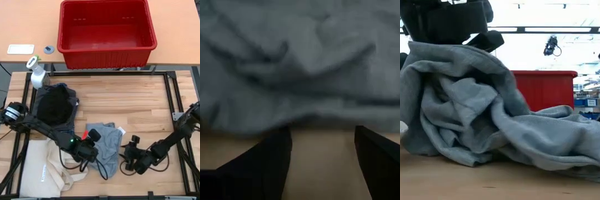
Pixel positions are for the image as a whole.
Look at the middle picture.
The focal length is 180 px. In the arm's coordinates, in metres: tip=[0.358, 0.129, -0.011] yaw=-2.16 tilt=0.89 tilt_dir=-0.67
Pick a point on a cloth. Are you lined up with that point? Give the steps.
Cloth: at (305, 61)
Where the gripper would land, going straight down: (323, 132)
Offset right in the picture ~ -0.014 m
Offset up in the picture ~ 0.029 m
Picture right, in the arm's axes = (cos(yaw), sin(yaw)) = (cos(-2.16), sin(-2.16)) = (-0.556, -0.831)
Picture up, in the arm's axes = (-sin(yaw), cos(yaw)) = (0.831, -0.556)
Move = offset right * picture right + offset up * picture up = -0.014 * (-0.556, -0.831) + 0.029 * (0.831, -0.556) = (0.032, -0.004) m
Goal = tip + move = (0.358, 0.129) + (0.032, -0.004) = (0.390, 0.125) m
Distance to move = sqrt(0.032**2 + (-0.004)**2) = 0.032 m
Lined up (within 0.02 m)? 0.032 >= 0.02, so no
